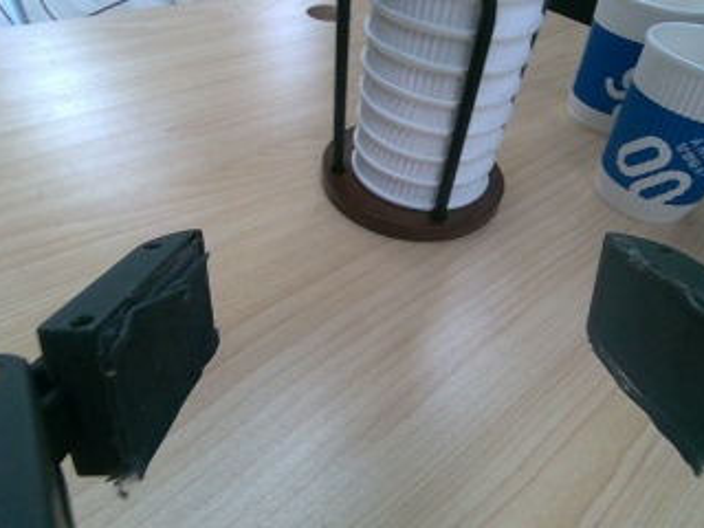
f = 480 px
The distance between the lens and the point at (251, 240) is 9.4 inches.
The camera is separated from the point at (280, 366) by 7.5 inches.
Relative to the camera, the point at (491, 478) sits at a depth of 6.5 inches.
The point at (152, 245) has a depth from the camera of 3.6 inches.
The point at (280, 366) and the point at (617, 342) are 5.2 inches apart.
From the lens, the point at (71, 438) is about 2.7 inches away.
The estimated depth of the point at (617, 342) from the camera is 3.5 inches.
